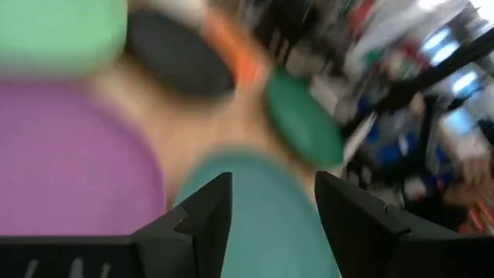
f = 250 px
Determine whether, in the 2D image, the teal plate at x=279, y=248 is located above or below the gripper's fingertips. Below
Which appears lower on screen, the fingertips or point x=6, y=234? Point x=6, y=234
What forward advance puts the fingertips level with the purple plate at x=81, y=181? 94mm
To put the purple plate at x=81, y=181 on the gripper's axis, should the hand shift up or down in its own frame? Down
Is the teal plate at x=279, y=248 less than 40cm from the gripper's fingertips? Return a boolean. True
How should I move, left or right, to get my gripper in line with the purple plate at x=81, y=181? Left
